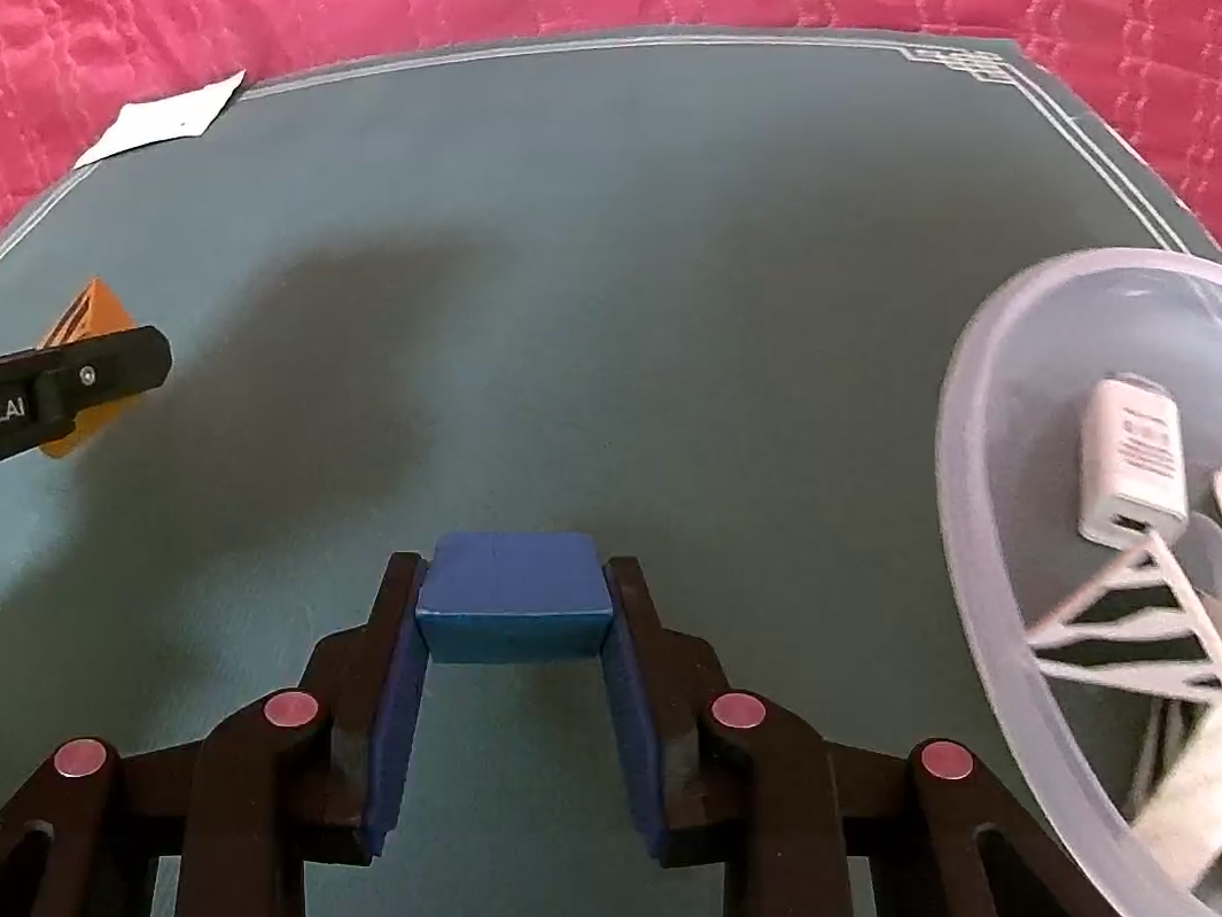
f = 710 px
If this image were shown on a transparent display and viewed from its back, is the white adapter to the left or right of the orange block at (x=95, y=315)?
left

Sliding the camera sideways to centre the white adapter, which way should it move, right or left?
right

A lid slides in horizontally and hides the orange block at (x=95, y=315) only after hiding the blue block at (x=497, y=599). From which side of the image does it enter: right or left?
right

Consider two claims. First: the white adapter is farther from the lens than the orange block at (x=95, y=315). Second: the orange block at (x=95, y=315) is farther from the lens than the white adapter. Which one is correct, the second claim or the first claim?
the second claim

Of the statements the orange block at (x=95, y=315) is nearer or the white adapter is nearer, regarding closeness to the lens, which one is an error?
the orange block is nearer

